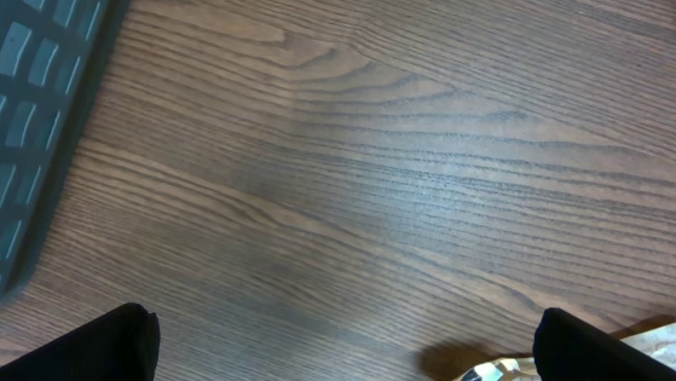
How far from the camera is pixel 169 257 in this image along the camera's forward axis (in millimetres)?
289

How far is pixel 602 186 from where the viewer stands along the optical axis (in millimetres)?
285

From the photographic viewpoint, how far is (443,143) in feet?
0.942

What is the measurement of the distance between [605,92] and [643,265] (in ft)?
0.427

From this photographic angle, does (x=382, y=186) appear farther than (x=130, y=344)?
Yes

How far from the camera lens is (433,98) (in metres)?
0.287

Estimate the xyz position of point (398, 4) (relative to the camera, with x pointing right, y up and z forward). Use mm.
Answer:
(45, 138, 288)

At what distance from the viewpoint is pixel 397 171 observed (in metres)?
0.287

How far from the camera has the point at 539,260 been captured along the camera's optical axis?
0.286 m

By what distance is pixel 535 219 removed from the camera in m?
0.286

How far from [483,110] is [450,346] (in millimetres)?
174

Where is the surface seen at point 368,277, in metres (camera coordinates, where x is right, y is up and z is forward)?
(0.022, -0.064, 0.287)

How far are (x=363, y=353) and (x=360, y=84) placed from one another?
0.648 ft

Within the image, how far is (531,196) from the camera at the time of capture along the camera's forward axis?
28.6cm

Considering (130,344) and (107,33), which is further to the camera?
(107,33)

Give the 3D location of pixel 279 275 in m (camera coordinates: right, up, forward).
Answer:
(-0.042, -0.062, 0.288)

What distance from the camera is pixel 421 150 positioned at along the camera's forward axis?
0.943 feet

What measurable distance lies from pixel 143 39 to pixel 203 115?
73 millimetres

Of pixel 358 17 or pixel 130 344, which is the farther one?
pixel 358 17

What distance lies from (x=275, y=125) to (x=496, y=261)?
190mm

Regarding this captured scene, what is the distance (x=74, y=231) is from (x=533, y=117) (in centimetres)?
35.0
